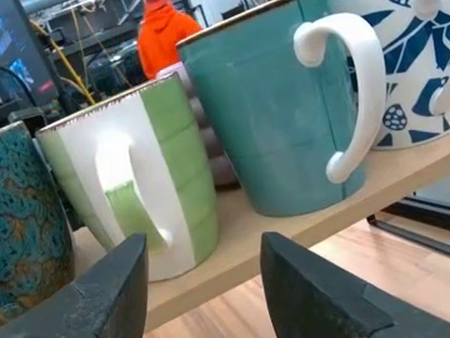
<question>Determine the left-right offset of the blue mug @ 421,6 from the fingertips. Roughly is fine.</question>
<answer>14cm to the right</answer>
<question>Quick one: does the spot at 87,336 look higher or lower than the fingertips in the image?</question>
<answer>lower</answer>
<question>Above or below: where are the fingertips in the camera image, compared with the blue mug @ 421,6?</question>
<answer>below</answer>
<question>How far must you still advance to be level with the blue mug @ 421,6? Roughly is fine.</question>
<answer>16cm</answer>
